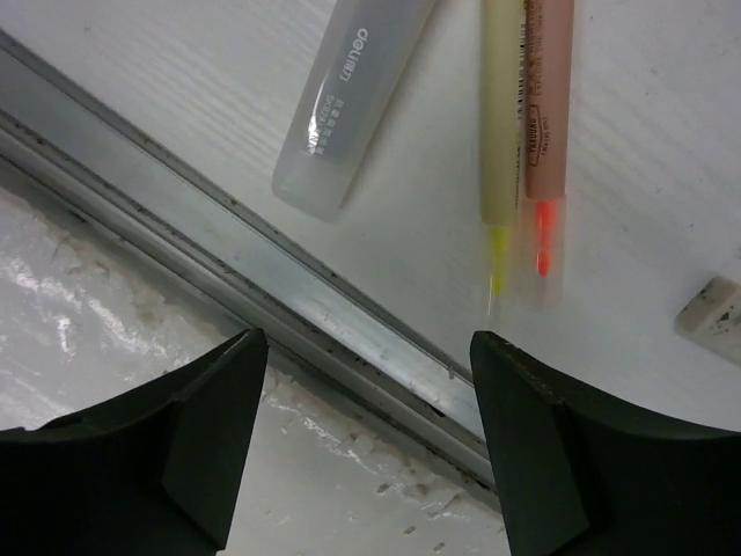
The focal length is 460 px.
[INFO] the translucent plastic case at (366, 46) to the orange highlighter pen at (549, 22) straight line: 1.9 in.
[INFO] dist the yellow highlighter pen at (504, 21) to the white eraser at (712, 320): 4.4 in.
